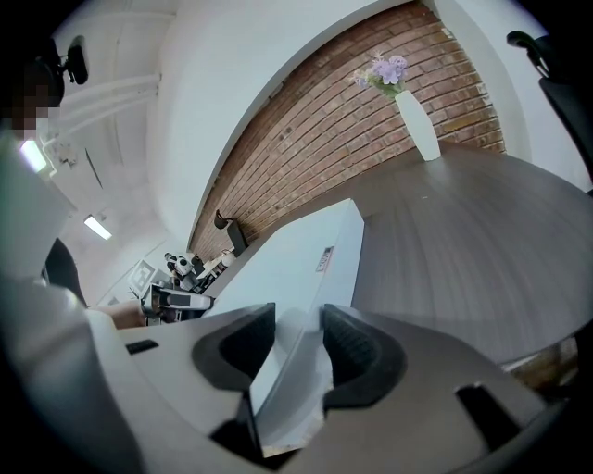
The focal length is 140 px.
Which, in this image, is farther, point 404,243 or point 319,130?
point 319,130

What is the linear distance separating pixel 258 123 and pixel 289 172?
0.408 metres

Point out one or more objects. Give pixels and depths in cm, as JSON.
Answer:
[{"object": "folder", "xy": [297, 259], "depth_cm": 18.0}]

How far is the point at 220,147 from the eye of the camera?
868mm

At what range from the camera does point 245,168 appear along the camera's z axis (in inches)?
42.01

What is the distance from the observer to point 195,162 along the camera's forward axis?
3.553 ft

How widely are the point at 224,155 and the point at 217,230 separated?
1271mm

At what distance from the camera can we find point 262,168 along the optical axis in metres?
0.990

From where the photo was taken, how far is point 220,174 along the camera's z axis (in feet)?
4.044

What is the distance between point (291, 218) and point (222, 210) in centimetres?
113.5

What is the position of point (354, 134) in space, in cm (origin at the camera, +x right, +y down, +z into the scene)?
(29.7, -53.4, 60.9)

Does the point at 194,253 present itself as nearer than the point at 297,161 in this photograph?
No

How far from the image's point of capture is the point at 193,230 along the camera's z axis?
2.257 meters

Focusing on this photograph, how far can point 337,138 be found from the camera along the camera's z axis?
658 mm

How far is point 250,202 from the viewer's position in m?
1.272

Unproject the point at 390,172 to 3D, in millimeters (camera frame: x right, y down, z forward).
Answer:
(353, -244, 449)

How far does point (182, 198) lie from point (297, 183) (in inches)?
70.26

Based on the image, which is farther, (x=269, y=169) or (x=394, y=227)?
(x=269, y=169)
